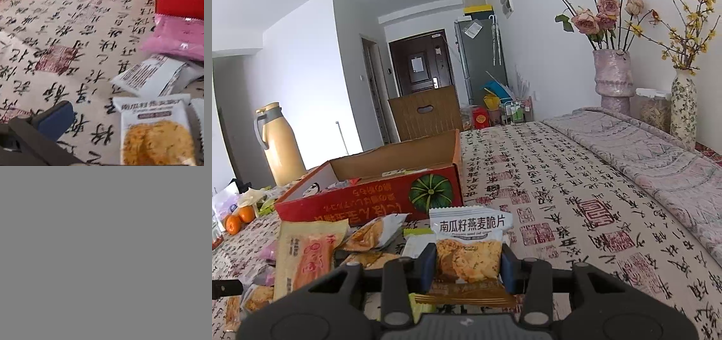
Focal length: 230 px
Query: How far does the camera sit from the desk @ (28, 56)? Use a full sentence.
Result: From the look of it, the desk @ (28, 56) is 26.5cm from the camera.
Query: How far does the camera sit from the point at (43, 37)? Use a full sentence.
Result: From the look of it, the point at (43, 37) is 29.1cm from the camera.
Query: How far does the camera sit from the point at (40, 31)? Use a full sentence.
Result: From the look of it, the point at (40, 31) is 30.3cm from the camera.
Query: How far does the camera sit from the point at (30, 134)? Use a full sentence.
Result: From the look of it, the point at (30, 134) is 8.5cm from the camera.
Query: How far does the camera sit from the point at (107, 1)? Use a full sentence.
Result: From the look of it, the point at (107, 1) is 34.8cm from the camera.
